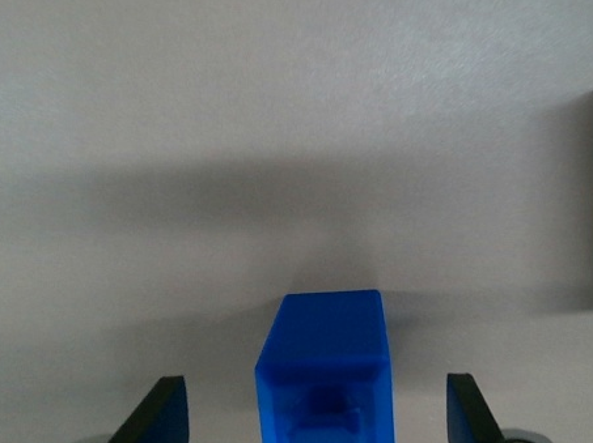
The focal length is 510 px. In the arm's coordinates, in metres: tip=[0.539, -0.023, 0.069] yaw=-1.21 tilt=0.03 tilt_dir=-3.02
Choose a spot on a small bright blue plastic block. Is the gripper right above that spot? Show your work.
Small bright blue plastic block: at (327, 387)
Going straight down, the gripper lands at: (323, 360)
Offset right in the image ~ 0.001 m
Offset up in the image ~ -0.008 m
Image right, in the arm's axes = (cos(yaw), sin(yaw)) = (cos(-1.21), sin(-1.21)) = (0.353, -0.936)
Image up, in the arm's axes = (-sin(yaw), cos(yaw)) = (0.936, 0.353)
Move = offset right * image right + offset up * image up = 0.001 * (0.353, -0.936) + (-0.008) * (0.936, 0.353) = (-0.007, -0.004) m
Target = tip + move = (0.539, -0.023) + (-0.007, -0.004) = (0.532, -0.027) m
Distance to move = sqrt((-0.007)**2 + (-0.004)**2) = 0.008 m
Lined up (within 0.02 m)? 0.008 < 0.02, so yes
